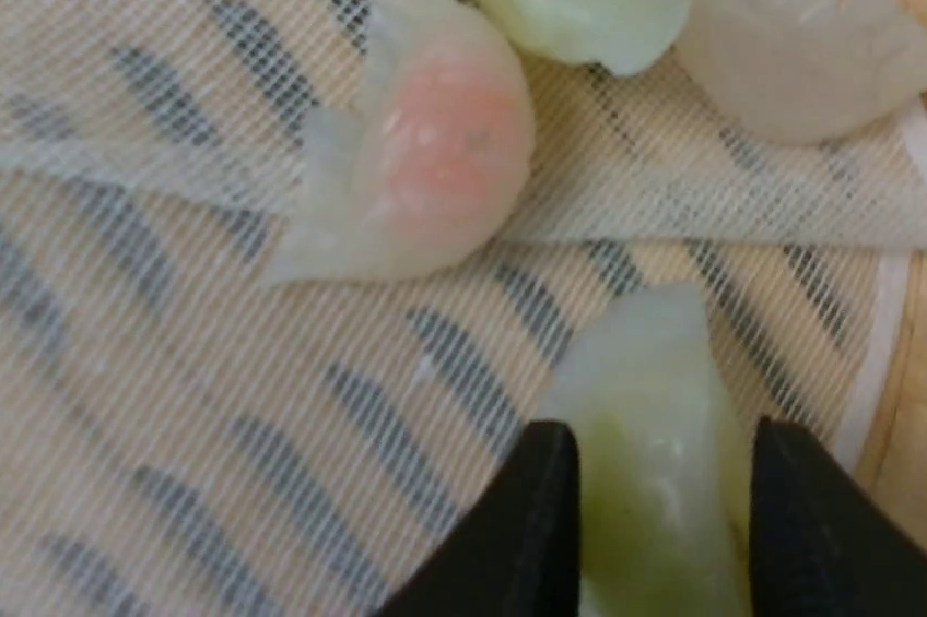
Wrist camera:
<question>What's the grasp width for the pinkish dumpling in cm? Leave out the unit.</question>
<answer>3.0</answer>
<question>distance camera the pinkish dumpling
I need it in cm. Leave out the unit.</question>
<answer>13.2</answer>
